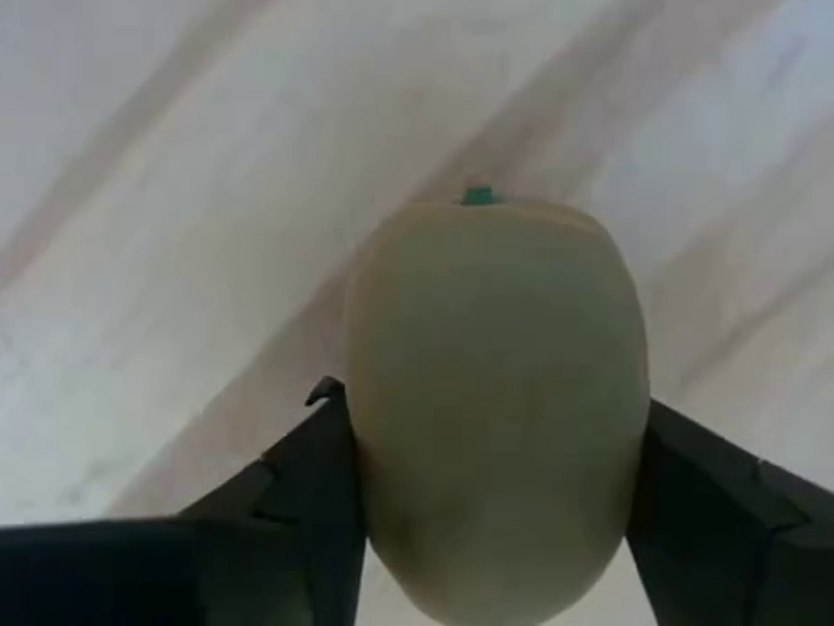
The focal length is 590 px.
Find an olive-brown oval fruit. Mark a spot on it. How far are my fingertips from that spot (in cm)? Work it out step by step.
Where the fingertips would meet: at (491, 406), depth: about 11.0 cm
Olive-brown oval fruit: at (497, 371), depth: about 8.0 cm
Forward = object depth - fingertip depth = 8.0 - 11.0 = -3.0 cm
Right of the fingertips: about -0.2 cm
Down from the fingertips: about -1.0 cm
Total distance = sqrt(forward^2 + right^2 + down^2) = sqrt((-3.0)^2 + (-0.2)^2 + (-1.0)^2) = 3.2 cm
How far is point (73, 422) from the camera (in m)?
0.119
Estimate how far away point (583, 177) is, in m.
0.113
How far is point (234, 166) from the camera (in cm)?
10.7
